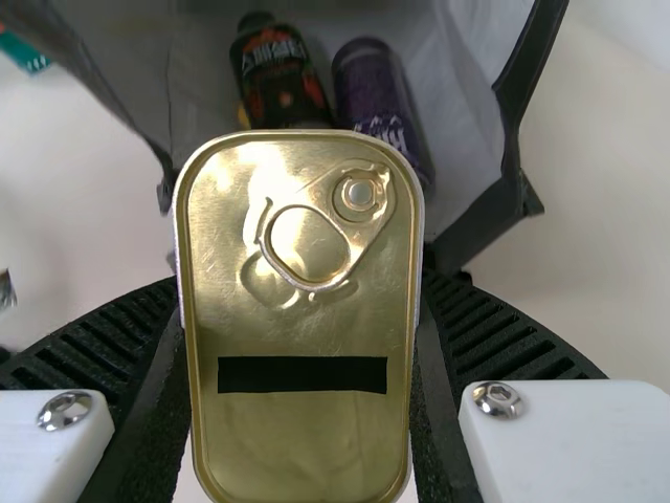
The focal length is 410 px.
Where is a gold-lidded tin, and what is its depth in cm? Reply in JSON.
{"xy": [305, 439], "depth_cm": 9.7}
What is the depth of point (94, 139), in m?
0.398
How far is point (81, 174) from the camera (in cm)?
38.2
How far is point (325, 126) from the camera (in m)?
0.306
